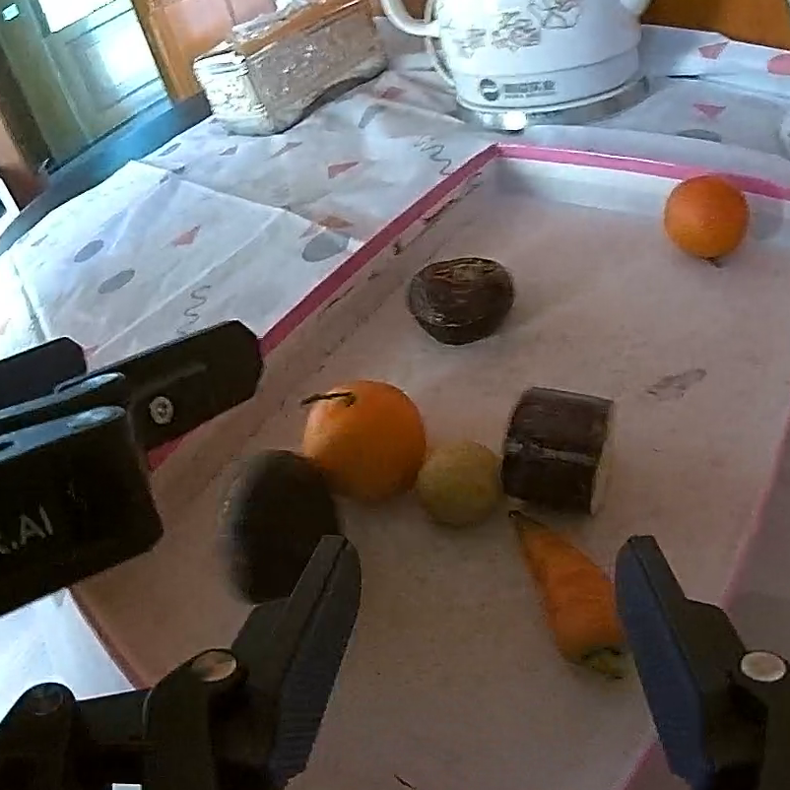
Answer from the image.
Input: Is it accurate to tell a viewer of this photo that the round red-orange fruit seen at [704, 212] sits on the right side of the white kettle?
Output: Yes
Input: Suppose the picture is reflected across a vertical line. Would the dark round fruit seen at [458, 300] then sit to the left or right of the round red-orange fruit seen at [704, 212]?
Output: Right
Input: Which way must the camera pan, left or right, for the white kettle to arrive at the middle of the frame?
Output: Right
